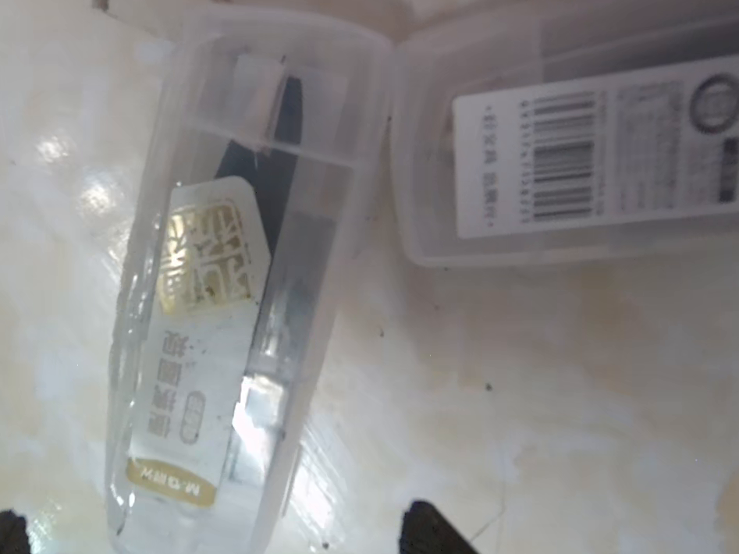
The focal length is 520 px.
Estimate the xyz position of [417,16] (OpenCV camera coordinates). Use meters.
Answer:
(0.009, -0.050, 0.112)

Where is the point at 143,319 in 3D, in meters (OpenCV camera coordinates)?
(-0.050, 0.009, 0.109)

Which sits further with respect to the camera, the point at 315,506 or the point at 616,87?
the point at 315,506

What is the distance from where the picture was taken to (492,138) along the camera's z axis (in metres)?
0.104

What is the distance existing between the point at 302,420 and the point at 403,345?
31 millimetres

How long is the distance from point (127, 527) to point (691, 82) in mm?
148

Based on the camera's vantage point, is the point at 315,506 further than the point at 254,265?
Yes

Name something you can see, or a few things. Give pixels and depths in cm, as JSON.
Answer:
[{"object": "barcode-labelled case", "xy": [699, 147], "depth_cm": 10.8}, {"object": "compass-set case", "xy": [231, 309], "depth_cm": 11.0}]

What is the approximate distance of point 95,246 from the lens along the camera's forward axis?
0.385ft

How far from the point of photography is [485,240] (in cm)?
10.9

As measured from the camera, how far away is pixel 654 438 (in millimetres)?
145

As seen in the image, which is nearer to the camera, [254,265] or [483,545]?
[254,265]

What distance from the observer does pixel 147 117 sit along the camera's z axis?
110 millimetres

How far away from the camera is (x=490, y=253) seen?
11.0 cm

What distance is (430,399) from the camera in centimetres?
13.8

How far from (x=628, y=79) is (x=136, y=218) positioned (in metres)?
0.099

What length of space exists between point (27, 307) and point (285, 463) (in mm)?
77

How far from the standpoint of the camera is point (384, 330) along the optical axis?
0.131m
